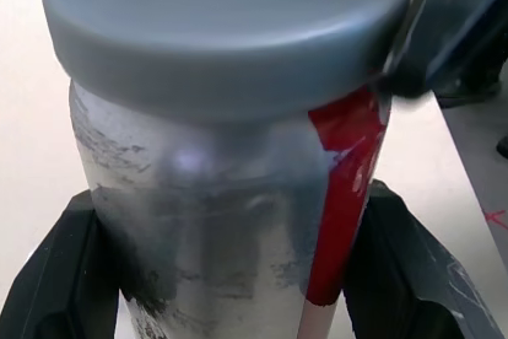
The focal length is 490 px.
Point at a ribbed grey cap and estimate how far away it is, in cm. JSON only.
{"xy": [219, 11], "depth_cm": 7.1}
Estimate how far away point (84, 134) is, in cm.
9.0
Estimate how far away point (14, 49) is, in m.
0.459
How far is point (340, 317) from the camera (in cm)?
27.3
